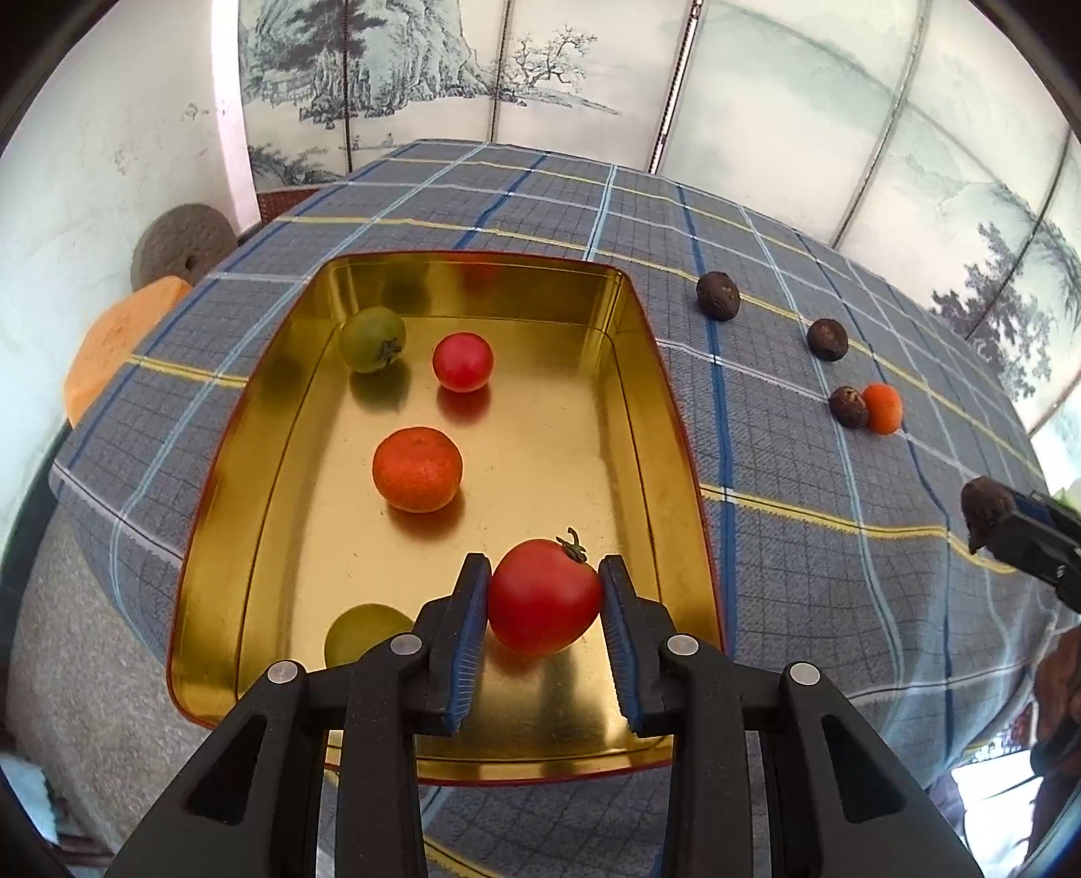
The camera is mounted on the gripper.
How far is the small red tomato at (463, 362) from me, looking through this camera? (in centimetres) It's about 19.3 centimetres away.
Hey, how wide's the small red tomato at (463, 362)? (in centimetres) Best guess: 3.0 centimetres.
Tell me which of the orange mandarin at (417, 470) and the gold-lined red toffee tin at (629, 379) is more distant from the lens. The gold-lined red toffee tin is the more distant one.
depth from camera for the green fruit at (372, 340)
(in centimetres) Depth: 19.0 centimetres.
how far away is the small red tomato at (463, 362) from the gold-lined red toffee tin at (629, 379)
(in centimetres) About 8.5 centimetres apart.
